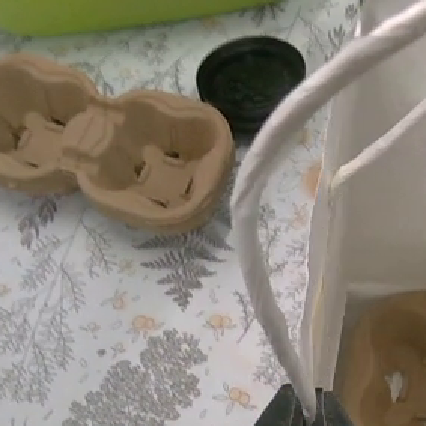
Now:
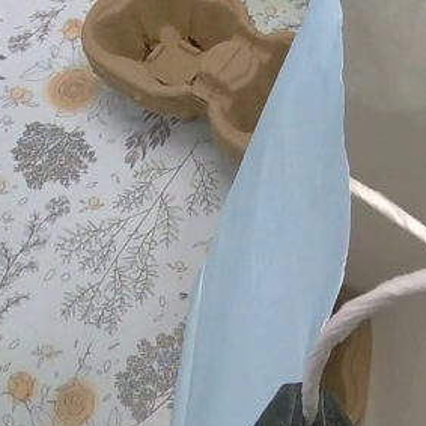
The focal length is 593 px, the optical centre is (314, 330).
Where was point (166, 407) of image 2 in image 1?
out of view
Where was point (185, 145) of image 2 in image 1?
[73, 215]
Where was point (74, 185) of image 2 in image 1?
out of view
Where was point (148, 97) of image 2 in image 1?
[21, 182]
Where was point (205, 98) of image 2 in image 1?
[72, 170]
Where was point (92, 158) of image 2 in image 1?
out of view
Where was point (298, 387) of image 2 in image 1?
moved
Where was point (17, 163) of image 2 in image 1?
out of view
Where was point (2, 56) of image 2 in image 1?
out of view
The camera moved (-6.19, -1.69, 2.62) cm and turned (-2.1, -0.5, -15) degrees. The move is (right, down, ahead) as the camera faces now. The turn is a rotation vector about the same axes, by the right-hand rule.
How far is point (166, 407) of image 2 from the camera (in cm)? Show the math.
Match in image 1: out of view, so can't triangulate
Depth ≈ 41.0 cm
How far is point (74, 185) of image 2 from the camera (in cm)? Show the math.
Match in image 1: out of view, so can't triangulate
Depth ≈ 44.6 cm
